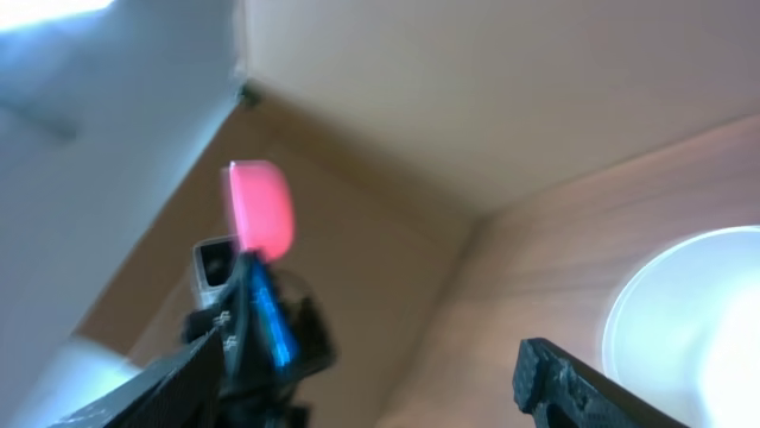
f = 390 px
how far r the fingers from the pink scoop seen at (259, 194)
Roughly is fine. Tell me briefly.
174 millimeters.

